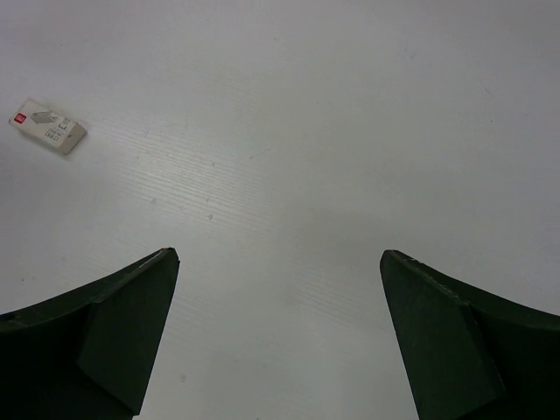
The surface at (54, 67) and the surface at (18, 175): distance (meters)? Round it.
0.12 m or so.

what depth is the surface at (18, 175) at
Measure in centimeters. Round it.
Somewhere near 30 cm.

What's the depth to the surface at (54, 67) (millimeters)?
It's roughly 338 mm from the lens.

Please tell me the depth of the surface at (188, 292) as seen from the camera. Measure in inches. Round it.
Maybe 11 in.

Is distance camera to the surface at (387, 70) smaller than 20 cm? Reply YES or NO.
NO

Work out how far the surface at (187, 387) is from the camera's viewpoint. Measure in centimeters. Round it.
Roughly 26 cm.

